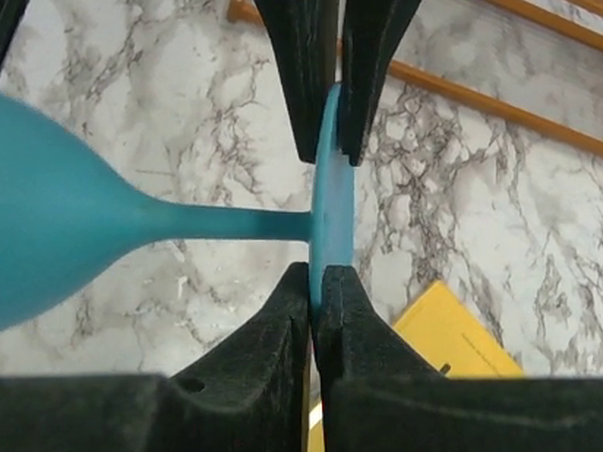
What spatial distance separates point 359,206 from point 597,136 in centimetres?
34.0

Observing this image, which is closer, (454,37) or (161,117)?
(161,117)

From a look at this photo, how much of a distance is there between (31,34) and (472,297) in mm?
463

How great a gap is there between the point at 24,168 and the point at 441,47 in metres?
0.58

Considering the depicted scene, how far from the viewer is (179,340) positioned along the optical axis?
45.6 cm

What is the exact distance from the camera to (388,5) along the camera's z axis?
0.12m

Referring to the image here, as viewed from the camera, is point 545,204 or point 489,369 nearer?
point 489,369

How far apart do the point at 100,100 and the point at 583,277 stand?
503 millimetres

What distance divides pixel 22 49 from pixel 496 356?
0.49 meters

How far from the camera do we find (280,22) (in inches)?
5.02

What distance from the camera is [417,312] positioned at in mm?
503

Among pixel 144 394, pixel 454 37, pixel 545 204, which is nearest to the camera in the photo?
pixel 144 394

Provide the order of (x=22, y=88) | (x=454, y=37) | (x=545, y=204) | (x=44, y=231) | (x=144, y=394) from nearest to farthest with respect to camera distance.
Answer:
(x=144, y=394) → (x=44, y=231) → (x=22, y=88) → (x=545, y=204) → (x=454, y=37)

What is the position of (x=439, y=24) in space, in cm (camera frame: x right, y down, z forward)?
(16.3, -23.8, 65.8)

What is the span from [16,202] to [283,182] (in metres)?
0.39

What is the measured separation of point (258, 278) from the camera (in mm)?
490

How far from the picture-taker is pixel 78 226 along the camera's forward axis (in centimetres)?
15.0

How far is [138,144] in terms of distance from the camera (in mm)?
505

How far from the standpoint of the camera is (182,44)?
0.55m

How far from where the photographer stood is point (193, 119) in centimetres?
52.8

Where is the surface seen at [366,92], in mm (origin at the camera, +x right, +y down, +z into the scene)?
(16, -32, 138)

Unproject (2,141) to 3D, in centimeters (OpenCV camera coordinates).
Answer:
(-7.3, -2.1, 14.6)

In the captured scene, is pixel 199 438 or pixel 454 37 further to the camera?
pixel 454 37
